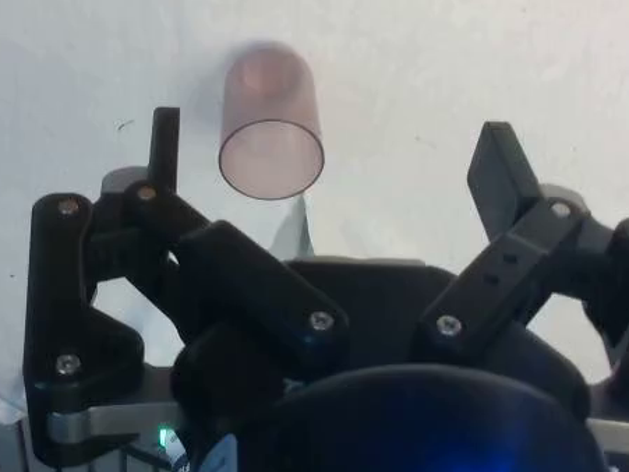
> What width must the gripper clear to close on the tumbler?
(A) 11.0 centimeters
(B) 19.6 centimeters
(C) 6.2 centimeters
C
> How far is the tumbler from where the picture was taken?
(A) 31.2 centimeters
(B) 92.5 centimeters
(C) 53.7 centimeters
C
